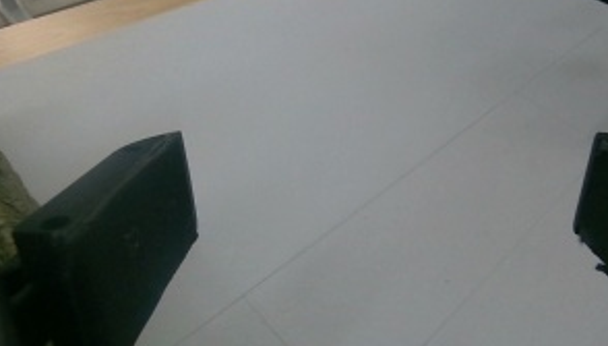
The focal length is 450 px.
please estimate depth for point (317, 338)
24.7 cm
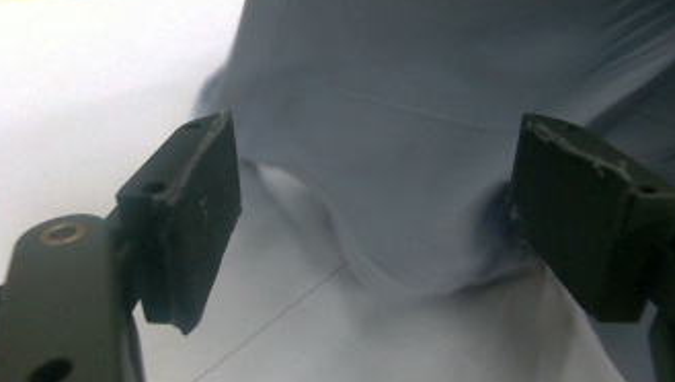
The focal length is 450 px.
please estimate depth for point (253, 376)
20.1 cm
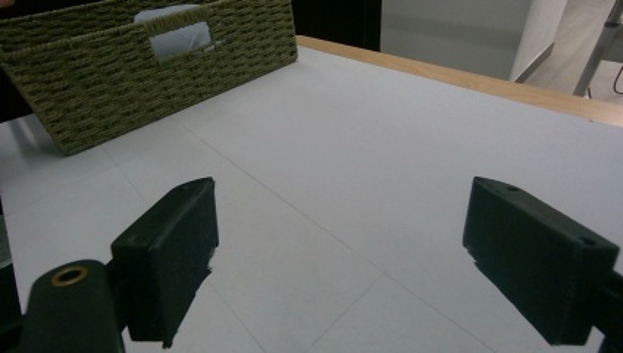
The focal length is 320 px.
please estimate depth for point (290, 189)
30.5 cm
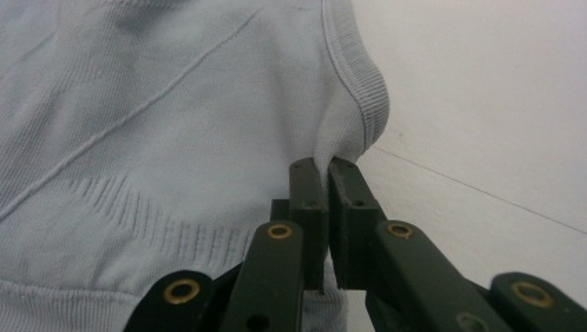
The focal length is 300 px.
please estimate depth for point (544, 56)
19.1 cm
